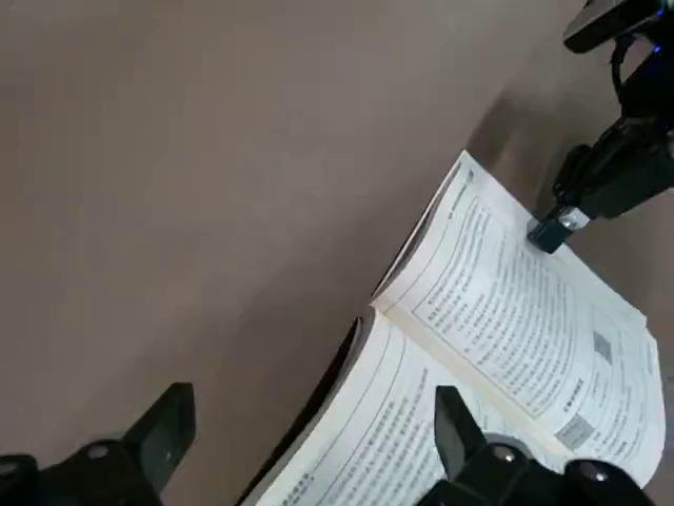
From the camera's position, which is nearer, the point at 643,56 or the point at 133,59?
the point at 133,59

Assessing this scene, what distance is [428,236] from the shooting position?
0.276 m

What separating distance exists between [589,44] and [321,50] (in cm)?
22.1

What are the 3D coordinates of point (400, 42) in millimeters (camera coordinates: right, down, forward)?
(53, -185, 348)

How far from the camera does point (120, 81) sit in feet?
0.791

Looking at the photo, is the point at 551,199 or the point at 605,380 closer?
the point at 605,380

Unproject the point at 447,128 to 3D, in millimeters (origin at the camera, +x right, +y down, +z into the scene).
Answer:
(91, -110, 343)

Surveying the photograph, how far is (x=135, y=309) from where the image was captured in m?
0.213

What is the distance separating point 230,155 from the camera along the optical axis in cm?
25.7

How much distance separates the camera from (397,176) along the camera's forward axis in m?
0.308

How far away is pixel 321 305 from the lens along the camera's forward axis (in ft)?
0.840

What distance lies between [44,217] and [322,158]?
16.6 cm

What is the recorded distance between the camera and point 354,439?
0.664ft

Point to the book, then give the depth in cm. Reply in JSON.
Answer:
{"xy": [506, 327], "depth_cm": 27.9}

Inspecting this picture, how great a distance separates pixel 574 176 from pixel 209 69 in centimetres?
28.5

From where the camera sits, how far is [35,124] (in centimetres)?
21.6

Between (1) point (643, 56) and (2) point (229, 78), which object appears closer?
(2) point (229, 78)

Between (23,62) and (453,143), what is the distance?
29.4 centimetres
